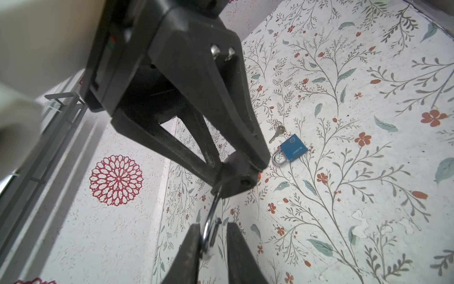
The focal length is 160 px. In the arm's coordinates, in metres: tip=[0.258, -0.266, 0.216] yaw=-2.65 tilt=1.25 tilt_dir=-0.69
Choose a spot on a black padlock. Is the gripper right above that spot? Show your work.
Black padlock: pixel (235, 178)
Where the gripper would land: (330, 244)
Error right in the picture ≈ 0.026 m (measured in the arm's xy plane; from this camera angle, the point appears left of the landing spot)
Error up in the picture ≈ 0.023 m
Picture right, in the arm's axes = (cos(yaw), sin(yaw)) = (cos(-2.65), sin(-2.65)) = (-0.882, -0.472)
Picture up, in the arm's axes = (-sin(yaw), cos(yaw)) = (0.472, -0.882)
Move = error right · picture right + error up · picture up = 0.026 · (-0.882, -0.472) + 0.023 · (0.472, -0.882) = (-0.012, -0.033) m
Goal = tip + move = (0.258, -0.266) + (-0.012, -0.033) = (0.246, -0.299) m
Distance to move = √((-0.012)² + (-0.033)²) = 0.035 m
Lined up (within 0.02 m)? 0.035 ≥ 0.02, so no
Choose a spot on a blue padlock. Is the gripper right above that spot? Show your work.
Blue padlock: pixel (292, 149)
Where the gripper would land: (330, 244)
Error right in the picture ≈ -0.007 m
Error up in the picture ≈ 0.134 m
Picture right, in the arm's axes = (cos(yaw), sin(yaw)) = (cos(-2.65), sin(-2.65)) = (-0.882, -0.472)
Picture up, in the arm's axes = (-sin(yaw), cos(yaw)) = (0.472, -0.882)
Move = error right · picture right + error up · picture up = -0.007 · (-0.882, -0.472) + 0.134 · (0.472, -0.882) = (0.069, -0.115) m
Goal = tip + move = (0.258, -0.266) + (0.069, -0.115) = (0.327, -0.381) m
Distance to move = √(0.069² + (-0.115)²) = 0.134 m
Lined up (within 0.02 m)? 0.134 ≥ 0.02, so no
